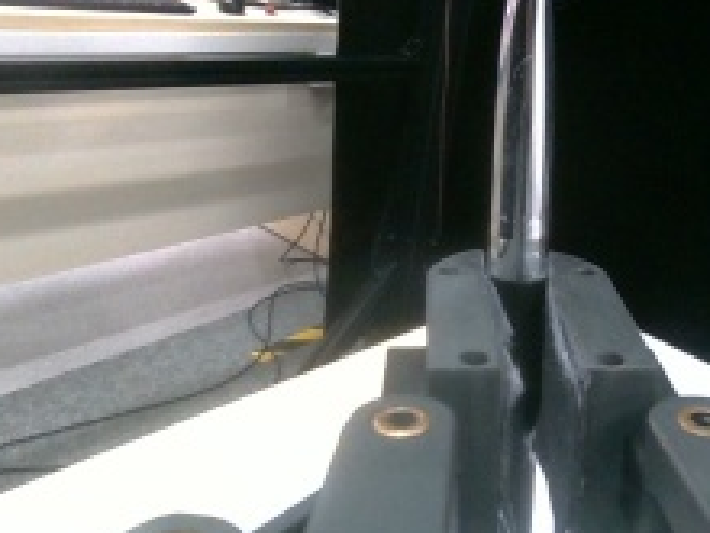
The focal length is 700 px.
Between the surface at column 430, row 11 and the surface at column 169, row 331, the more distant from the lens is the surface at column 169, row 331.
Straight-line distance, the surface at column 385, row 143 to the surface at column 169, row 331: 2.6 ft.
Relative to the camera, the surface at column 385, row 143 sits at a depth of 4.6 ft.
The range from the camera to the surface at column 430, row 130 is 4.6 ft.
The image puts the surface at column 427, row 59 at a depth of 4.5 ft.
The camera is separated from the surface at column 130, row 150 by 4.9 ft.
